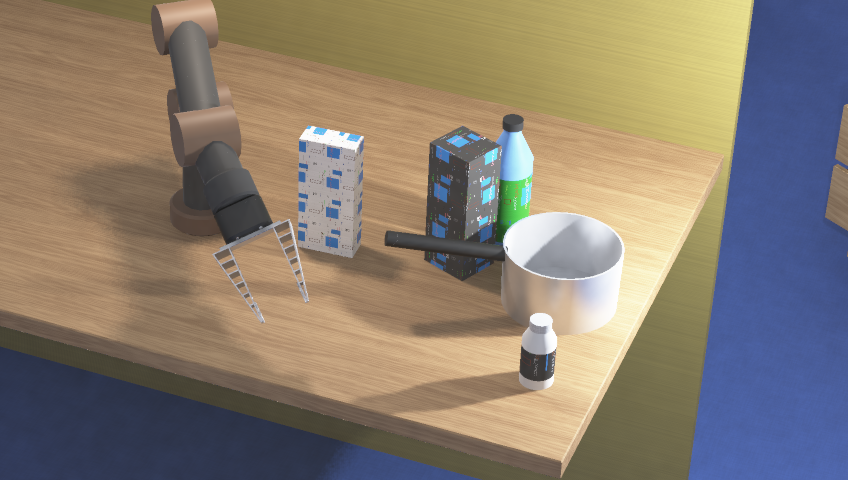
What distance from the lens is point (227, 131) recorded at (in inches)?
117.75

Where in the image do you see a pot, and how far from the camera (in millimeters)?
(550, 256), 3206 millimeters

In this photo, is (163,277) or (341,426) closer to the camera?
(163,277)

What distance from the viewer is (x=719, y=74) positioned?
3.432 metres

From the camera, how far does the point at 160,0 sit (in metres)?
3.749

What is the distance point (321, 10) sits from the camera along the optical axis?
364.0cm

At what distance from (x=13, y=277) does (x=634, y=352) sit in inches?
44.68

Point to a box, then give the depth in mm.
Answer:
(330, 191), 3169 mm

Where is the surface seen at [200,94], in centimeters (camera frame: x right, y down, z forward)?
(-30.6, -19.9, 303.8)

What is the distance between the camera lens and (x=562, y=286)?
119.53 inches

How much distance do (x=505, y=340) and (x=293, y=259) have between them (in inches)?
13.00

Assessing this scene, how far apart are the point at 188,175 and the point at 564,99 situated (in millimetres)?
673

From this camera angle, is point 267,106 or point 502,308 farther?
point 267,106

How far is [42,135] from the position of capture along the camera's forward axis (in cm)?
347.0

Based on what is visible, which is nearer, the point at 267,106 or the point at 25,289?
the point at 25,289

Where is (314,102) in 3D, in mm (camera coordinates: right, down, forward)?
(-177, -222, 3588)

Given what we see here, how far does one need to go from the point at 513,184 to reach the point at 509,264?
16.0 cm

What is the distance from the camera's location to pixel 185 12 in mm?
3157

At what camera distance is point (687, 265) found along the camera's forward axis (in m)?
3.637
